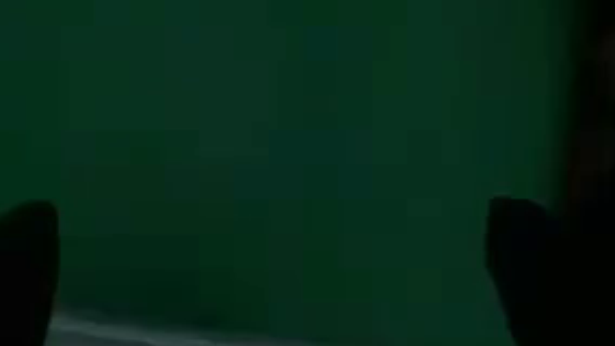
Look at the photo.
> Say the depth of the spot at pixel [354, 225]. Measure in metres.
0.358 meters.
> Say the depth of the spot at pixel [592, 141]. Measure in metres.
0.382 meters.
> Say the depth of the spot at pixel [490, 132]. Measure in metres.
0.375 meters.
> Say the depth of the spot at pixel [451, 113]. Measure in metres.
0.371 meters.
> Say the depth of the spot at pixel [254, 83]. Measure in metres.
0.349 meters.
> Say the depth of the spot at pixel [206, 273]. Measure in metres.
0.341 meters.
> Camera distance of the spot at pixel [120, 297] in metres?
0.331 meters.
